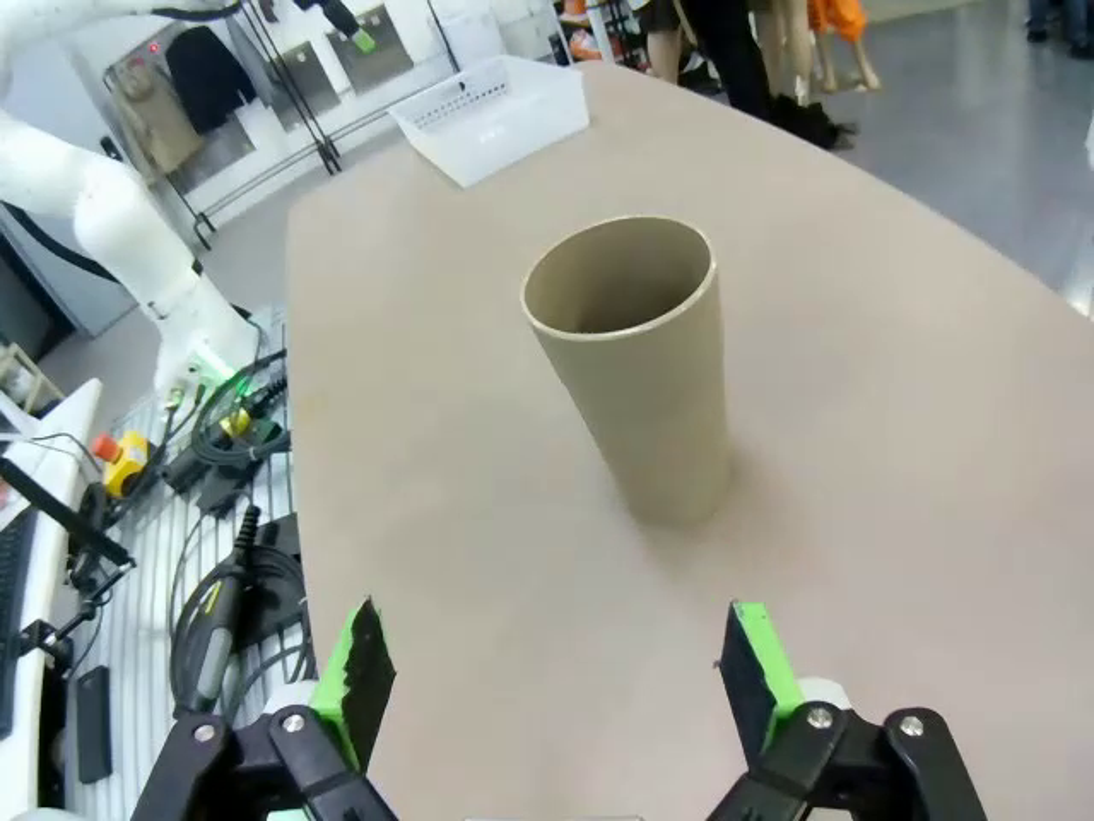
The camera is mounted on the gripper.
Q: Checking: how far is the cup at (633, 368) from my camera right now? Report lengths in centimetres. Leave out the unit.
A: 24.5
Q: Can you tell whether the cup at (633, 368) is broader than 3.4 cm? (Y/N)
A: Y
